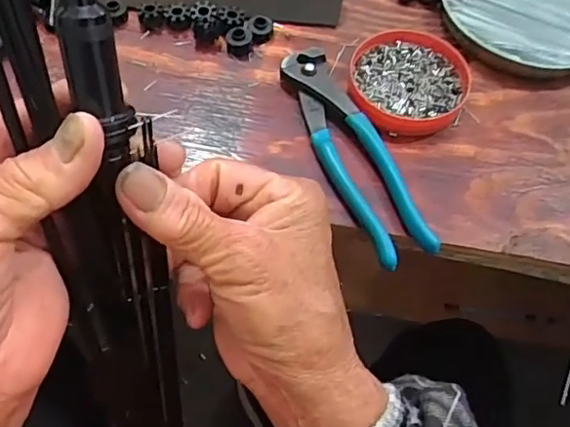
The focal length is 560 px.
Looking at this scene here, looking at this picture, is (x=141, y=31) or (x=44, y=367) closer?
(x=44, y=367)

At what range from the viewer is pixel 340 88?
37.8cm

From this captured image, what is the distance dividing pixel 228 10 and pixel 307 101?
0.095 m

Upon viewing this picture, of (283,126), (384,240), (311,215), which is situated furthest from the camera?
(283,126)

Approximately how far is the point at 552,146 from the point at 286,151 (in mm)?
181

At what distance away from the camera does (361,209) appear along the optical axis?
0.328 m

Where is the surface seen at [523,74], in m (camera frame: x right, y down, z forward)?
(0.174, -0.101, 0.407)

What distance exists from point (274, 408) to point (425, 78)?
258mm

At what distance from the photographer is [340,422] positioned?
0.224 m

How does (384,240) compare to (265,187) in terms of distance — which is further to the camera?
(384,240)

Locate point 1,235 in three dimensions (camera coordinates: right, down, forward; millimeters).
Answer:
(-91, 7, 180)

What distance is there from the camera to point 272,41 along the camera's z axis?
40.8 cm

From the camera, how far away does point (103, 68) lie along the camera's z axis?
0.634 ft

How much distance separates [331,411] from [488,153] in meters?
0.220

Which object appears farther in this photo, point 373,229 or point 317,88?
point 317,88

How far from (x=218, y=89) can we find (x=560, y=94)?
0.246 metres

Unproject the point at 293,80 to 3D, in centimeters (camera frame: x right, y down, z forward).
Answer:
(0.6, -9.1, 38.4)

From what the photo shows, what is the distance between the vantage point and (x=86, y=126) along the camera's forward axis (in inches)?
7.35

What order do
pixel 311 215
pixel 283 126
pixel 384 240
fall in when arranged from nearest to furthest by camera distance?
1. pixel 311 215
2. pixel 384 240
3. pixel 283 126

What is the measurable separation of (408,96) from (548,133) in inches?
3.92

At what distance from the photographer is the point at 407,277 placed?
46.91 inches

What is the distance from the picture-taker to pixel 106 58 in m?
0.192

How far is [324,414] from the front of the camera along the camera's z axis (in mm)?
224
